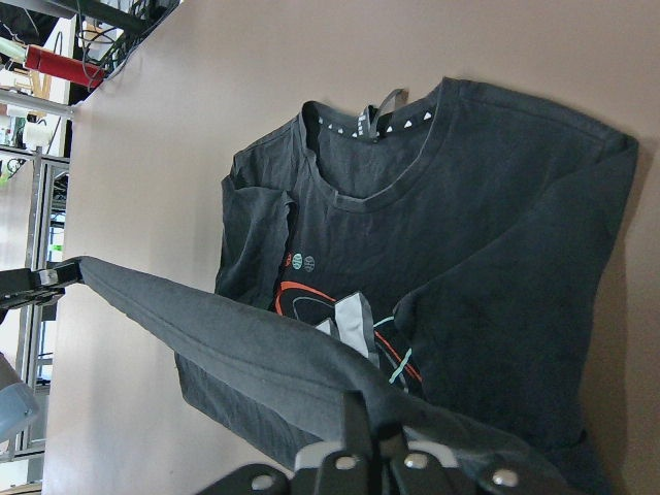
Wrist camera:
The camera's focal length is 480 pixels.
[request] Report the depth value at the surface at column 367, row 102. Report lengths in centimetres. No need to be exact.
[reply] 49 cm
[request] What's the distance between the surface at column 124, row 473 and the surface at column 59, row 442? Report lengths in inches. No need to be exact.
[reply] 21 in
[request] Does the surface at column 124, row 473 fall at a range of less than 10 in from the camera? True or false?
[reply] false
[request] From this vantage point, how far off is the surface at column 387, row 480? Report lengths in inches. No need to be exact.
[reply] 4 in
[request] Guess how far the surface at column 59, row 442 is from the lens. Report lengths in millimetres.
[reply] 1304 mm
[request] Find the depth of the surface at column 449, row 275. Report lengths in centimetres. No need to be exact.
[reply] 38 cm
